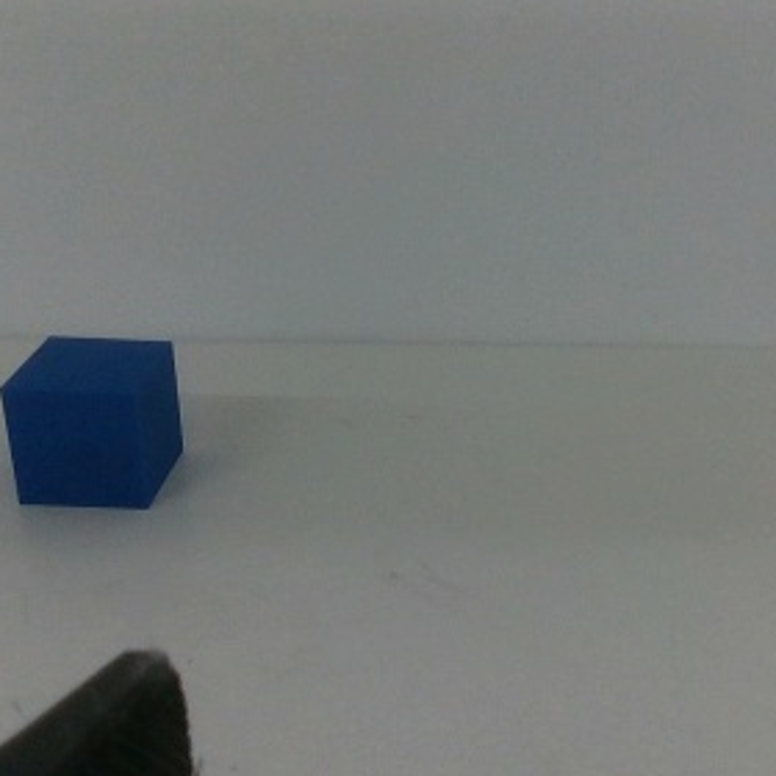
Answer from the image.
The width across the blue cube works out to 68 millimeters.
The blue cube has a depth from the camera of 475 millimeters.
